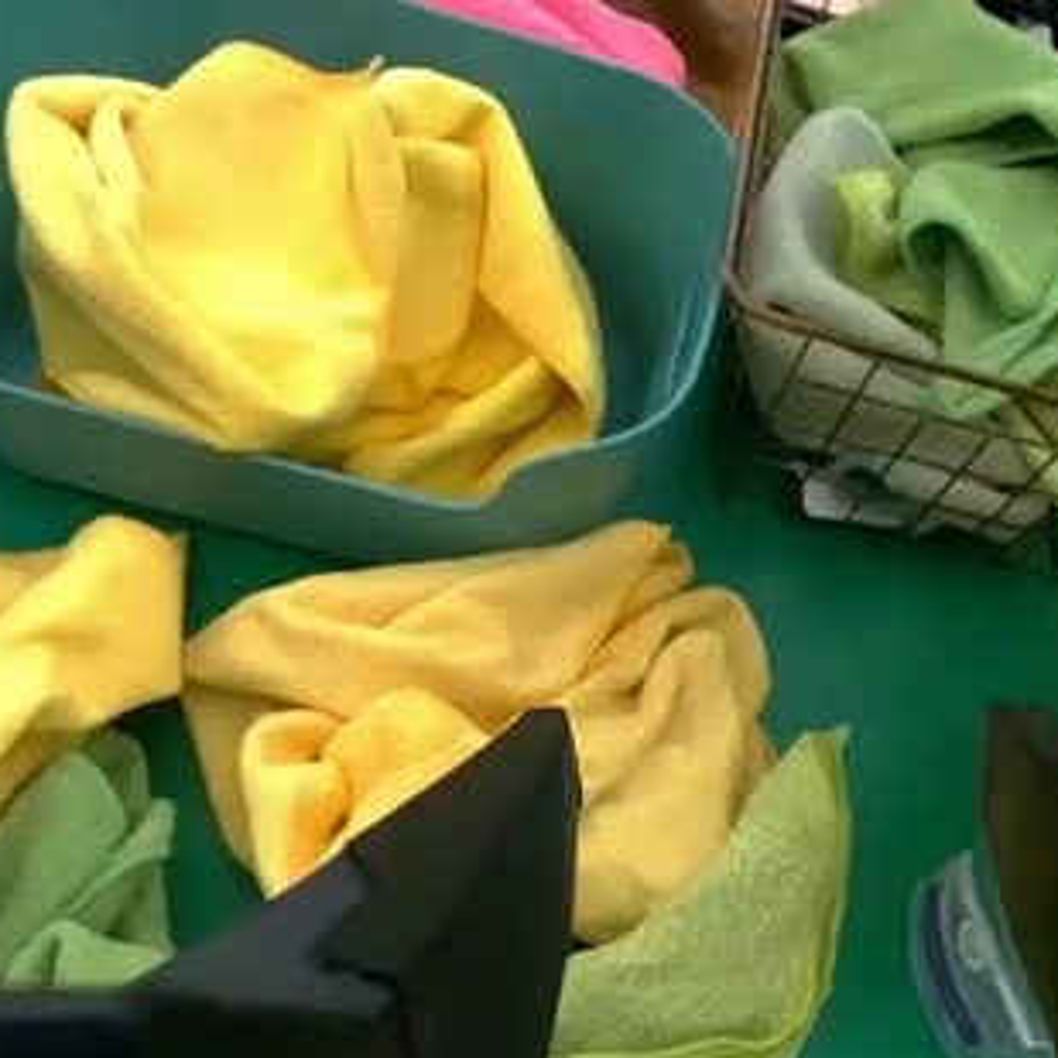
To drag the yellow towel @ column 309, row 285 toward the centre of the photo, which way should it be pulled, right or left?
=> Right.
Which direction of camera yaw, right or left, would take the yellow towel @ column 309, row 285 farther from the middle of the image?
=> Right.
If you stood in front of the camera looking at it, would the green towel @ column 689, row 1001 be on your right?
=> No.
